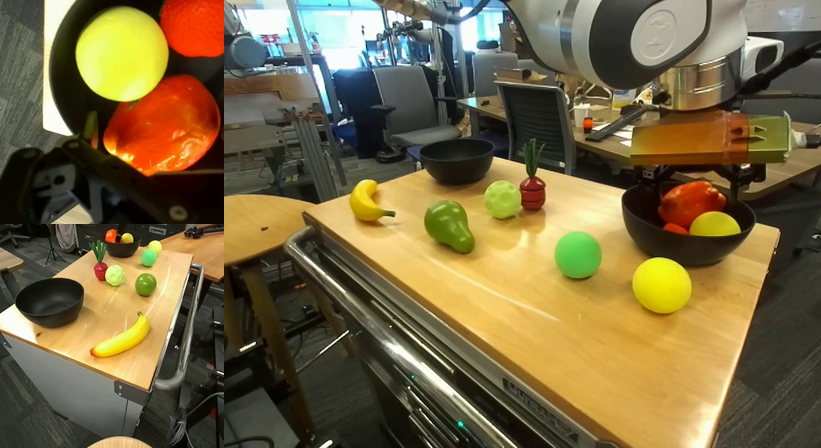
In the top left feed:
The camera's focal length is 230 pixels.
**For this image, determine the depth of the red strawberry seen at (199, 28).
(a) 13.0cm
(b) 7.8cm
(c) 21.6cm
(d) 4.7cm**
a

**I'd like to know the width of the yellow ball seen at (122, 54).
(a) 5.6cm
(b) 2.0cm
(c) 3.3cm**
a

